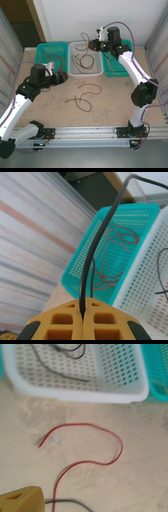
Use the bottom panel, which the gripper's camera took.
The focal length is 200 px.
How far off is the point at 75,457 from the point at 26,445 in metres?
0.091

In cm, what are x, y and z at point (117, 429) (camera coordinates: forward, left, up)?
(46.2, -7.6, -0.4)

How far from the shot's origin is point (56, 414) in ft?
1.272

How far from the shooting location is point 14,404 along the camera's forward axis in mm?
352

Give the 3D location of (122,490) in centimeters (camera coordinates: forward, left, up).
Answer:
(43.1, -8.3, -13.2)

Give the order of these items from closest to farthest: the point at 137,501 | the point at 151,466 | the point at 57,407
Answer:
the point at 57,407
the point at 137,501
the point at 151,466

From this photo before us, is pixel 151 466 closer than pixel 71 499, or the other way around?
pixel 71 499

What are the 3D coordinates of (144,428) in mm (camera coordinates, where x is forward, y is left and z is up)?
(515, -158, -1)

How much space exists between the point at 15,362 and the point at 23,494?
207mm

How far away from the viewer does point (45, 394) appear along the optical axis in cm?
26.7

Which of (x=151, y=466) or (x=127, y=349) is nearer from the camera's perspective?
(x=127, y=349)

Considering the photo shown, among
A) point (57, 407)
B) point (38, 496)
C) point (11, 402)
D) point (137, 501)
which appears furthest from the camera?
point (137, 501)

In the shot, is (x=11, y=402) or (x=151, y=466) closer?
(x=11, y=402)

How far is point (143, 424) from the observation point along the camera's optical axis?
517 millimetres

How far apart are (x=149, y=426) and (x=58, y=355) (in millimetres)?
294

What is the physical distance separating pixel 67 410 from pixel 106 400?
10.4 cm

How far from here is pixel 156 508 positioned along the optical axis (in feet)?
1.551

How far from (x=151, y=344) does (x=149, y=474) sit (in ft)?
1.356

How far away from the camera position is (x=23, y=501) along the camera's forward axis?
82mm

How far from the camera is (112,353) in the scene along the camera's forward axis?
17.36 inches

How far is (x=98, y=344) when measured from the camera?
0.467 metres

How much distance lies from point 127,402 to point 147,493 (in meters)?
0.243

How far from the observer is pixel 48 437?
0.371 meters
